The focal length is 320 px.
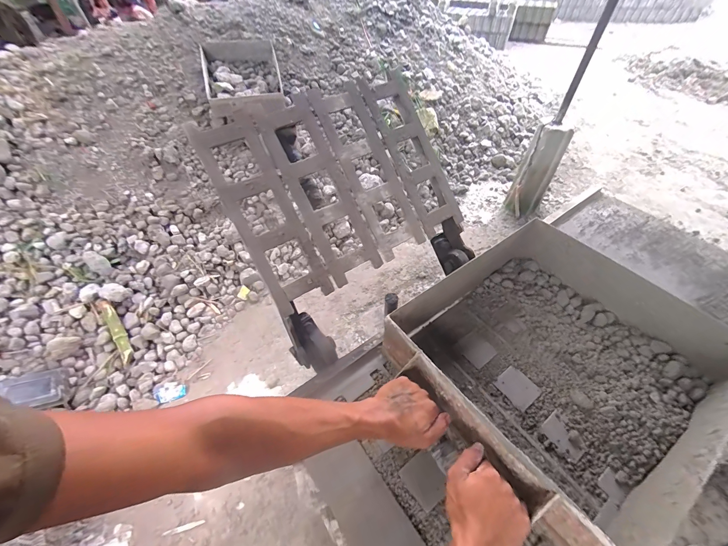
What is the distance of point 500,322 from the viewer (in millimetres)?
726

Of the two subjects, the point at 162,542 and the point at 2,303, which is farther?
the point at 2,303

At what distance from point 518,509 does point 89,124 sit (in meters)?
2.942

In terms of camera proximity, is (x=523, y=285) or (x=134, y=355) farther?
(x=134, y=355)

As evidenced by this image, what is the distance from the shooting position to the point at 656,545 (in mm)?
379

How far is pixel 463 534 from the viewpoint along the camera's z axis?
14.87 inches

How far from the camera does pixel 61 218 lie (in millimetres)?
1838

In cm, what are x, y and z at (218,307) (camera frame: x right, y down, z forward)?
(-84.8, 20.2, 183.7)

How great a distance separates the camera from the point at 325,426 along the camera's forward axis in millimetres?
393

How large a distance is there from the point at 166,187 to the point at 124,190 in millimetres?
228

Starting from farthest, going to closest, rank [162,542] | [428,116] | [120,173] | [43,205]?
[428,116] > [120,173] > [43,205] > [162,542]

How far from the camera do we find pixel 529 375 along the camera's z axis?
25.78 inches

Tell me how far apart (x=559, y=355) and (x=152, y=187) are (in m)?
2.404

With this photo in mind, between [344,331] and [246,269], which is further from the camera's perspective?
[246,269]

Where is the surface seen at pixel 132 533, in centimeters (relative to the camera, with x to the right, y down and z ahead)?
(-86.5, 97.5, 118.2)

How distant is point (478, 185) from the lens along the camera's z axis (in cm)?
267.5

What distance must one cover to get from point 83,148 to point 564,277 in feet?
8.992

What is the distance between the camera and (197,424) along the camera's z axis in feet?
0.927

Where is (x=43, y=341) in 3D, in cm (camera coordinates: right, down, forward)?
(-159.4, 34.1, 157.3)

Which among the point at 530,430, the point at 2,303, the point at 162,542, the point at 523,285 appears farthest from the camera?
the point at 2,303

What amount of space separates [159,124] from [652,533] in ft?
9.217

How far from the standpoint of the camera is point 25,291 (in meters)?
1.648

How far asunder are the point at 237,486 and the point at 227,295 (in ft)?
3.298
